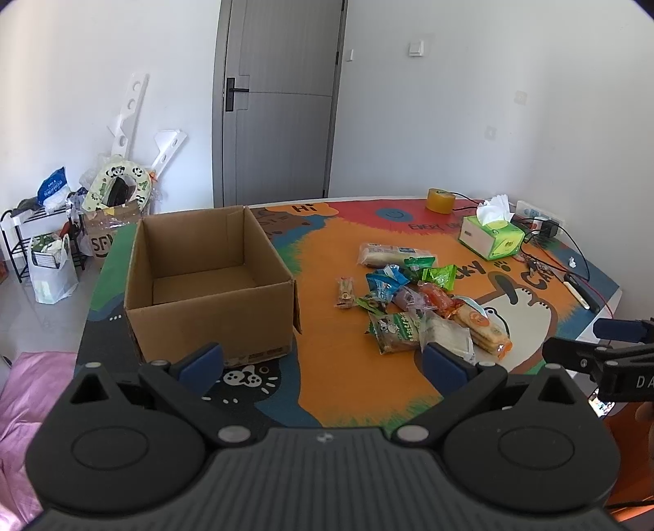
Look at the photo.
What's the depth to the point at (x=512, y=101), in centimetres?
approximately 82.5cm
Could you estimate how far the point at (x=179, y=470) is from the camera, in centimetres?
approximately 4.4cm
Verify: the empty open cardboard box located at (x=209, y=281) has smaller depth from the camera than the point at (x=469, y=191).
yes
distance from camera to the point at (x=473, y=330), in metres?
approximately 0.355m
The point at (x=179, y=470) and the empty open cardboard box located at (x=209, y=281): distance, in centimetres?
approximately 39.3cm
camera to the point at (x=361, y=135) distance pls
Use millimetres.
approximately 1781mm
